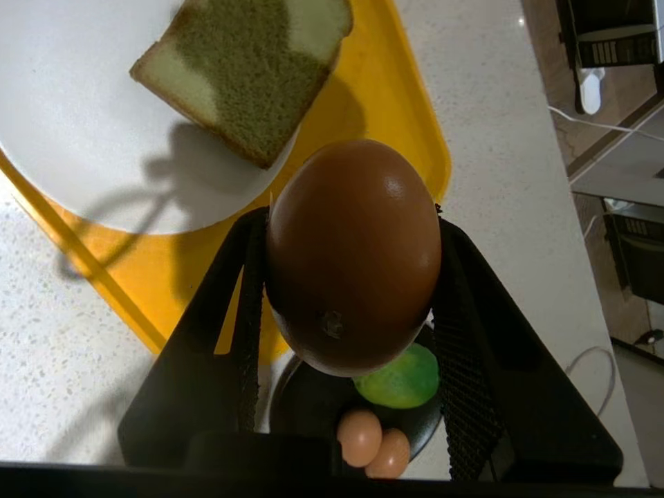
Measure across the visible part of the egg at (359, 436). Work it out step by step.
Actual span ≈ 5.4 cm
Edge pixels: (352, 410), (367, 463)
Apparent span = √((367 − 352)² + (463 − 410)²) = 55 px
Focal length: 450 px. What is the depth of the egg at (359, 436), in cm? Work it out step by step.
Depth = focal length × actual span / apparent span = 450 × 5.4 / 55 = 44.2 cm
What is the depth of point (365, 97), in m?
0.357
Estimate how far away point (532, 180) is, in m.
0.455
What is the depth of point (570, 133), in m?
1.599
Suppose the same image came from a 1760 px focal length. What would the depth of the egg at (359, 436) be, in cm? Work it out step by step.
Depth = focal length × actual span / apparent span = 1760 × 5.4 / 55 = 172.8 cm
